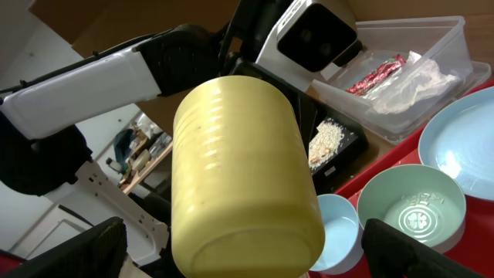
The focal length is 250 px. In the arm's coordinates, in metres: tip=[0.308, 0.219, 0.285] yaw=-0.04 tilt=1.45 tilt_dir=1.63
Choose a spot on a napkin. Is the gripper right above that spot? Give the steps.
Napkin: pixel (432, 77)
Spot straight below the gripper: below the image
Gap right in the image ≈ 0.190 m
Gap up in the image ≈ 0.326 m
Image right, in the arm's axes = (cos(yaw), sin(yaw)) = (cos(-0.04), sin(-0.04)) = (0.999, -0.040)
Image up, in the arm's axes = (-sin(yaw), cos(yaw)) = (0.040, 0.999)
Move = gap right * image right + gap up * image up = 0.190 * (0.999, -0.040) + 0.326 * (0.040, 0.999) = (0.203, 0.318) m
Target = tip + move = (0.308, 0.219) + (0.203, 0.318) = (0.511, 0.537) m
Distance to move = sqrt(0.203^2 + 0.318^2) = 0.377 m
Lined up (within 0.02 m)? 0.377 >= 0.02, so no
